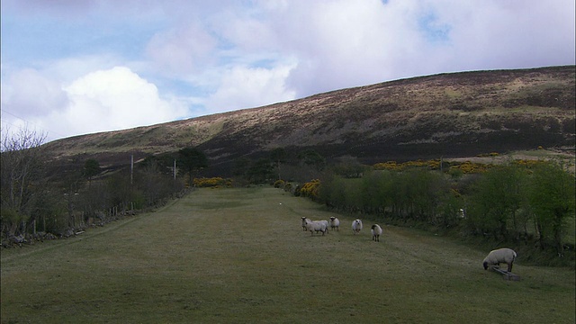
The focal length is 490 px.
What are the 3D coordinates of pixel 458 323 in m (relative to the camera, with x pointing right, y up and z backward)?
(4.08, -3.86, -11.75)

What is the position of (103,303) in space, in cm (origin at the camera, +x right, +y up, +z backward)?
(-476, -367, -1271)

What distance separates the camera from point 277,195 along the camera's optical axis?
76.5m

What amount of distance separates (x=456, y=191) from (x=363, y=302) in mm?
31322

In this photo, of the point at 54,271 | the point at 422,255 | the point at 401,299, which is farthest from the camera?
the point at 422,255

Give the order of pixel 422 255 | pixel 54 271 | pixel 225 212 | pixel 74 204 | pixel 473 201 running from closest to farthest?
pixel 54 271, pixel 422 255, pixel 473 201, pixel 74 204, pixel 225 212

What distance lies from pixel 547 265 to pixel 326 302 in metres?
12.0

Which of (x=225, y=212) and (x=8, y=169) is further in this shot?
(x=225, y=212)

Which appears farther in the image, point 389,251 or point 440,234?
point 440,234

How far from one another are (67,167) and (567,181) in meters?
48.3

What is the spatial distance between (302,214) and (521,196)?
88.9ft

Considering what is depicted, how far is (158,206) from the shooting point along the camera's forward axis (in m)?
58.1

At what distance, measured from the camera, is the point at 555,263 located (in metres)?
20.1

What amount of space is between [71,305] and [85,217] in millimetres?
27096

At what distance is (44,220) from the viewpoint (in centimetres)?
2731

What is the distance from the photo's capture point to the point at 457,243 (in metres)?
27.9

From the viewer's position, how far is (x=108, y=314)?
1173 centimetres

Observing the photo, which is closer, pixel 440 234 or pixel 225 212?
pixel 440 234

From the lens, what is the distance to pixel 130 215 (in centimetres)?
4516

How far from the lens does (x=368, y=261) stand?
20531 mm

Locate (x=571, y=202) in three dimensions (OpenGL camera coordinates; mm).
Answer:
(10712, -1550, -18594)

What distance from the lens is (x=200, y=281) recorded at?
51.6ft

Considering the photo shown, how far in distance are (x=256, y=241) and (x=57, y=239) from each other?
11.0 metres
